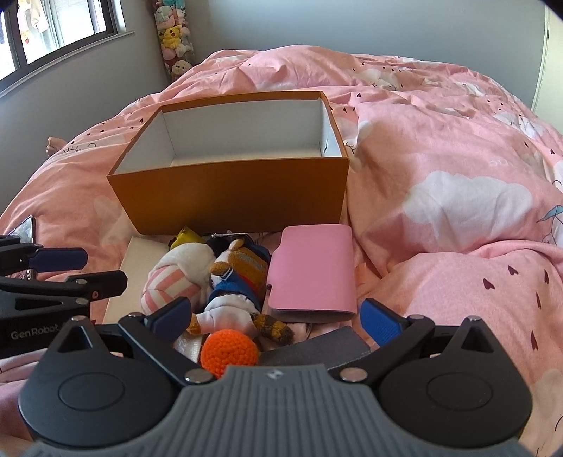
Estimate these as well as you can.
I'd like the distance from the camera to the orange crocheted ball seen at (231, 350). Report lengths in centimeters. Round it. 17 cm, roughly.
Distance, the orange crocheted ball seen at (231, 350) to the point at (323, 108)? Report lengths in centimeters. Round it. My estimate is 39 cm.
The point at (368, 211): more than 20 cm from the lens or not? Yes.
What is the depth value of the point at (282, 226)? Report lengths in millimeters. About 348 mm from the camera.
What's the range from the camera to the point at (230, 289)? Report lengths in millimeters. Maybe 215 mm.
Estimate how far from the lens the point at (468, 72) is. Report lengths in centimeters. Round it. 83 cm, roughly.
